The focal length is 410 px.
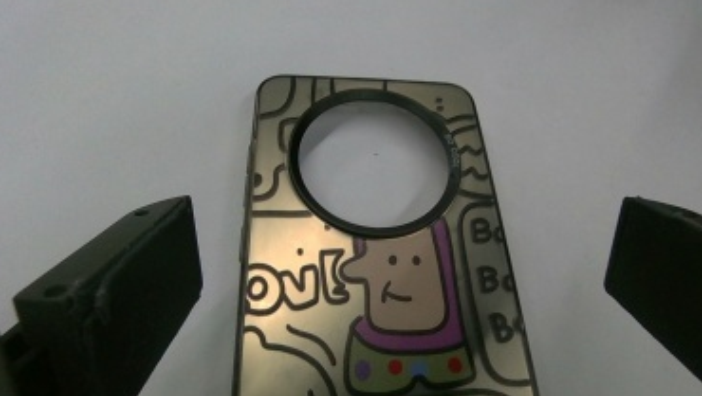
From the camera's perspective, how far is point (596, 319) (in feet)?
0.43

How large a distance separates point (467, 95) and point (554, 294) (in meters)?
0.08

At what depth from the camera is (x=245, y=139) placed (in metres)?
0.15

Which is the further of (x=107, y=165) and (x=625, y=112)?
(x=625, y=112)

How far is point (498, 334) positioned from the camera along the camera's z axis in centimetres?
11.2

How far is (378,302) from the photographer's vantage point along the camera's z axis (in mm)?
113

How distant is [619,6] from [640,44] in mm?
25

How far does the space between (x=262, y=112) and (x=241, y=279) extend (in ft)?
0.19

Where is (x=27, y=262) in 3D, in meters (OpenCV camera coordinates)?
(-0.095, 0.019, 0.121)

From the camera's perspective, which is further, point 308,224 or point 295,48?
point 295,48

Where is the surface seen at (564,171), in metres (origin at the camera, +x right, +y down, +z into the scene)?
(0.081, -0.010, 0.155)

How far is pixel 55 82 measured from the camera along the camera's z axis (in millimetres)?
150

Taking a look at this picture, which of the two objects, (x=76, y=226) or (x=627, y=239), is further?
(x=76, y=226)

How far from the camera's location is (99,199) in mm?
132

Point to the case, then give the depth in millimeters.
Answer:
(393, 262), 118 millimeters

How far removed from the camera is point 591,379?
0.12 meters

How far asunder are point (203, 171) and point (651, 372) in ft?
0.51

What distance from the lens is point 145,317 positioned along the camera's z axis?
0.231 feet
